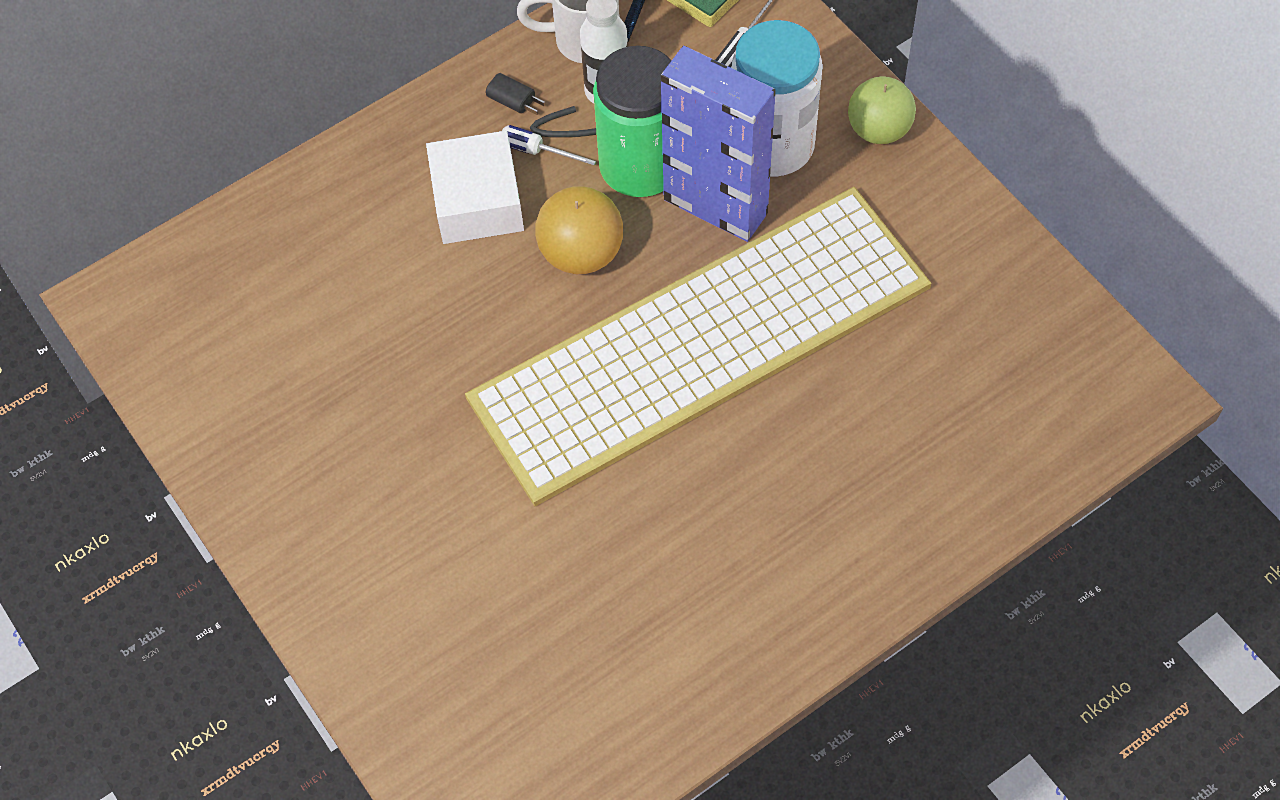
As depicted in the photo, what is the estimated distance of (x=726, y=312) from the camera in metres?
1.752

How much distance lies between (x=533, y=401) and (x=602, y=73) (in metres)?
0.311

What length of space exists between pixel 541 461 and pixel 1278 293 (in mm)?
958

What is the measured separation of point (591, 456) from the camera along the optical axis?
1689 millimetres

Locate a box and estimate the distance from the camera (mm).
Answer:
(716, 142), 1694 mm

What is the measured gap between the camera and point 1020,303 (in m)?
1.768

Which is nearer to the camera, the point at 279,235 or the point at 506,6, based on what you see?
the point at 279,235

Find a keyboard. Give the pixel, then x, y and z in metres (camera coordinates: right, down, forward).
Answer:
(695, 344), at (0.052, -0.052, 1.737)

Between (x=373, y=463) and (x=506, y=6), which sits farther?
(x=506, y=6)

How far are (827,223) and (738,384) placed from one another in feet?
0.640

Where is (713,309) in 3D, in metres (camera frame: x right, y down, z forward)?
(0.069, -0.085, 1.754)

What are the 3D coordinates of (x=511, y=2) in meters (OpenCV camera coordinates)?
(-0.169, -0.522, 2.448)

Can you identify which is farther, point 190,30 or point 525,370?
point 190,30

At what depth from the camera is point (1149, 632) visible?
92.50 inches

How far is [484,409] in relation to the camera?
1715mm

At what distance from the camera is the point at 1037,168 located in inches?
96.31

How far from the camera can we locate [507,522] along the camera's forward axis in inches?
66.01

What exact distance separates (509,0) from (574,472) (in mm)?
968

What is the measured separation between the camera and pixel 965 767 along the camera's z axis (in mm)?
2275
